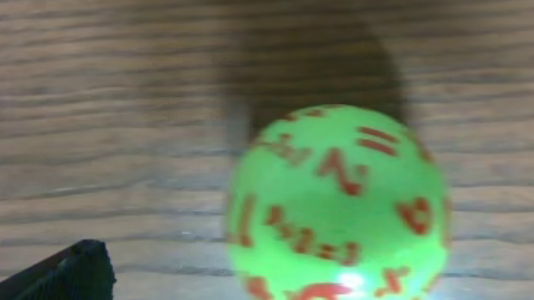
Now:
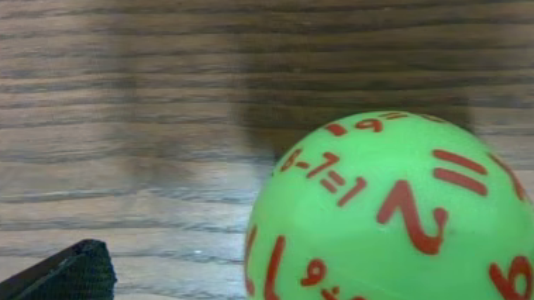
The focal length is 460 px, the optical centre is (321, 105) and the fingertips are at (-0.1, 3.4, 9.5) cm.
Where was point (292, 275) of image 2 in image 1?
[259, 218]
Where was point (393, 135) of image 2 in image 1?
[331, 119]
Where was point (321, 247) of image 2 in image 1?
[279, 196]
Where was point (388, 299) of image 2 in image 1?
[326, 227]
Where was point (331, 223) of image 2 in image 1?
[285, 179]
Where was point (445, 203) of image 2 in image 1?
[366, 161]
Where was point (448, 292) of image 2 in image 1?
[368, 221]
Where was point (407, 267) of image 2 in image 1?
[338, 204]
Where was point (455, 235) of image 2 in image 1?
[373, 182]
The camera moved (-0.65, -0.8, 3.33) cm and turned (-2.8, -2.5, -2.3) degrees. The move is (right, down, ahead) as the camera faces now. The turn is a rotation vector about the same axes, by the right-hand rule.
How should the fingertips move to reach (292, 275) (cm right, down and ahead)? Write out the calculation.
Same point in image 1: (259, 218)
Lens distortion: small
With the camera's turn undone = (259, 218) rotated by (2.8, 2.5, 2.3) degrees = (276, 192)
Disparity in y = 192 − 275 = -83 px
Pixels from centre = 192 − 105 = 87 px
Depth = (focal length × move down − pixels from centre × move ahead) / disparity = (460 × (-0.8) − 87 × 3.33) / (-83) = (-368 − 289.71) / (-83) = -657.71 / (-83) = 7.9 cm
Right of the camera = (x − centre x) × depth / focal length = (292 − 321) × 7.9 / 460 = -0.5 cm
Down from the camera = (y − centre y) × depth / focal length = (275 − 105) × 7.9 / 460 = 2.9 cm
Offset = (right, down, depth) − fingertips = (-0.5, 2.9, 7.9) − (-0.1, 3.4, 9.5) = (-0.4, -0.5, -1.6) cm
Between the fingers? maybe
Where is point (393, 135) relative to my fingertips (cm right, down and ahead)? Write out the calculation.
Same point in image 1: (331, 119)
Lens distortion: small
With the camera's turn undone = (331, 119) rotated by (2.8, 2.5, 2.3) degrees = (351, 97)
Disparity in x = 351 − 393 = -42 px
Pixels from centre = 351 − 321 = 30 px
Depth = (focal length × move right − pixels from centre × move ahead) / disparity = (460 × (-0.65) − 30 × 3.33) / (-42) = (-299 − 99.9) / (-42) = -398.9 / (-42) = 9.5 cm
Right of the camera = (x − centre x) × depth / focal length = (393 − 321) × 9.5 / 460 = 1.5 cm
Down from the camera = (y − centre y) × depth / focal length = (135 − 105) × 9.5 / 460 = 0.6 cm
Offset = (right, down, depth) − fingertips = (1.5, 0.6, 9.5) − (-0.1, 3.4, 9.5) = (1.6, -2.8, 0.0) cm
Between the fingers? no
